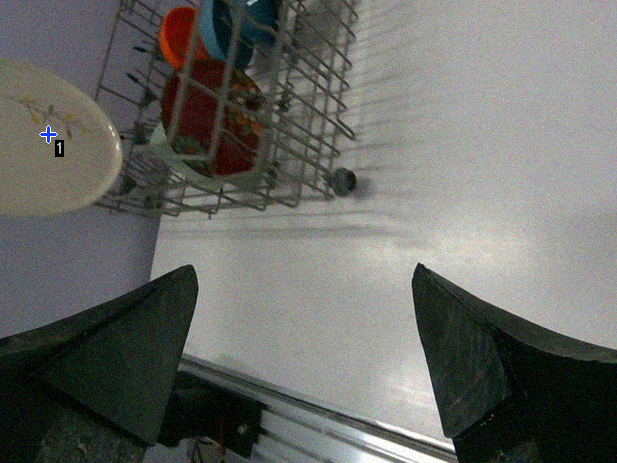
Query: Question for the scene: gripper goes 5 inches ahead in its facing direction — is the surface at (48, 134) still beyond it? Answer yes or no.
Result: yes
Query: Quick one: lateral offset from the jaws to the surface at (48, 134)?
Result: left by 11.8 inches
